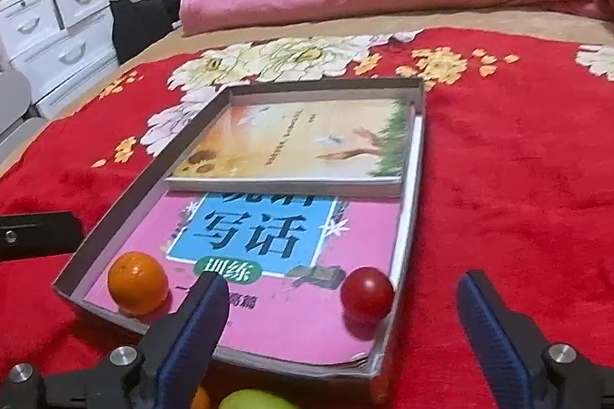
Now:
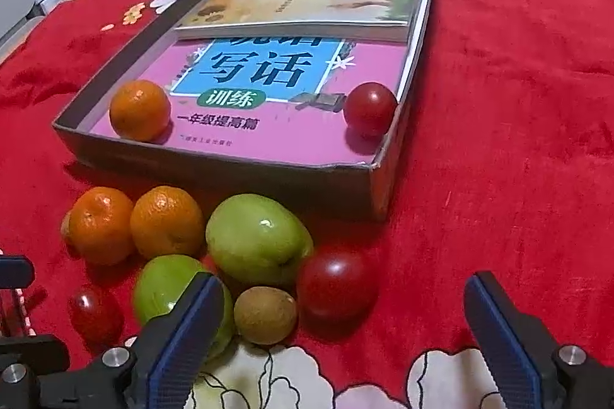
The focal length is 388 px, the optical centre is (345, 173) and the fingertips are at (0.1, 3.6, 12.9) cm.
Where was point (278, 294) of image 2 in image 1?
out of view
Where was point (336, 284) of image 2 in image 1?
out of view
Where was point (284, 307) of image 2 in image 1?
out of view
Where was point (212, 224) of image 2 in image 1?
out of view
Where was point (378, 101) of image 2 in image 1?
[374, 288]
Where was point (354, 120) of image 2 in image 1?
[351, 307]
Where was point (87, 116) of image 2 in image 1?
[85, 276]
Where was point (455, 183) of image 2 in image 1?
[454, 362]
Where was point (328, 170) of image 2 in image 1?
[329, 379]
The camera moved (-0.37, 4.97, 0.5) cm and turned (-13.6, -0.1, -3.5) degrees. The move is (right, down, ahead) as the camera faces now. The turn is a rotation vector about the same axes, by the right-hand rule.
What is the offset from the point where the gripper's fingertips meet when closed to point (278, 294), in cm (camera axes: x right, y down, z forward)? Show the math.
In image 1: out of view, so can't triangulate
Depth ≈ 15.1 cm
Right of the camera ≈ -2.7 cm
Down from the camera ≈ 4.9 cm
Offset = (right, down, depth) − fingertips = (-2.7, 4.9, 15.1) − (0.1, 3.6, 12.9) = (-2.8, 1.3, 2.2) cm
Would closing now pinch that exact spot? no
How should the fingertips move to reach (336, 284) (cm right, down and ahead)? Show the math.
In image 1: out of view, so can't triangulate
Depth ≈ 14.3 cm
Right of the camera = (x − centre x) × depth / focal length = (336 − 345) × 14.3 / 388 = -0.3 cm
Down from the camera = (y − centre y) × depth / focal length = (284 − 173) × 14.3 / 388 = 4.1 cm
Offset = (right, down, depth) − fingertips = (-0.3, 4.1, 14.3) − (0.1, 3.6, 12.9) = (-0.4, 0.5, 1.4) cm
Would closing now pinch that exact spot? maybe
